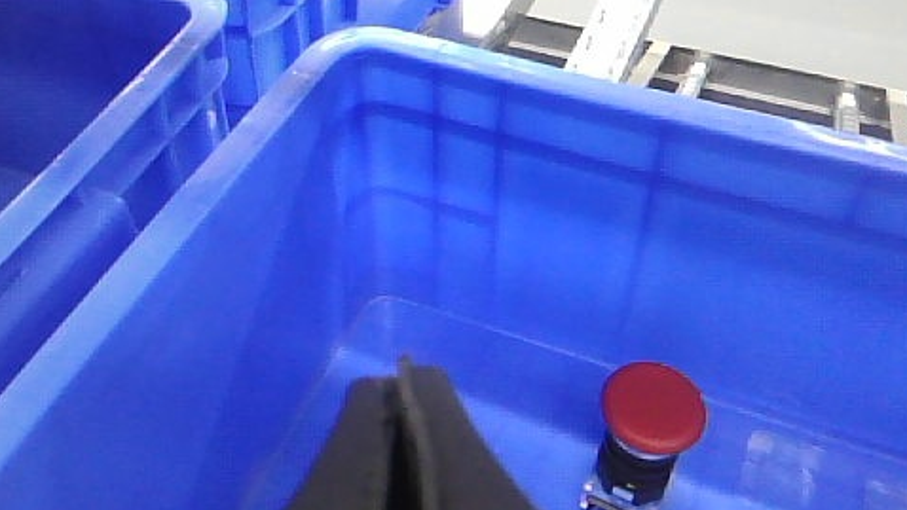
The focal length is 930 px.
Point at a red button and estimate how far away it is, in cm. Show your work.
Location: (655, 410)
Endpoints: (602, 408), (704, 408)
Size in the image = 704 - 602 = 102 px
Actual size: about 3.8 cm
Depth = focal length * actual size / size in the image = 930 * 3.8 / 102 = 34.6 cm
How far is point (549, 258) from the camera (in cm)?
42.1
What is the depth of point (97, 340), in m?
0.283
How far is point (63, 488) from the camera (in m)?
0.280
